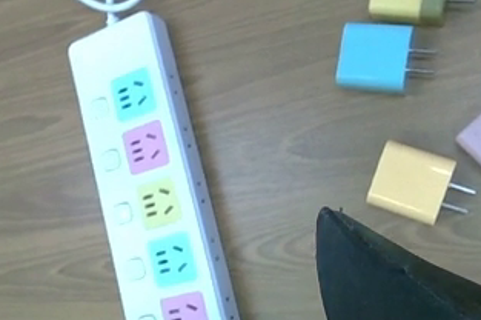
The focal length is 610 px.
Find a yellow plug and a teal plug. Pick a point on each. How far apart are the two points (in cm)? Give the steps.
Yellow plug: at (411, 182), depth ≈ 36.2 cm
Teal plug: at (377, 51), depth ≈ 37.8 cm
Difference in the image plane ≈ 8.2 cm
Depth difference = 37.8 - 36.2 = 1.6 cm
Straight-line distance = sqrt(difference in the image plane^2 + depth difference^2) = sqrt(8.2^2 + 1.6^2) = 8.4 cm
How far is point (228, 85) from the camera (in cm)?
45.2
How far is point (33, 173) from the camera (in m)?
0.53
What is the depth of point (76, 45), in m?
0.48
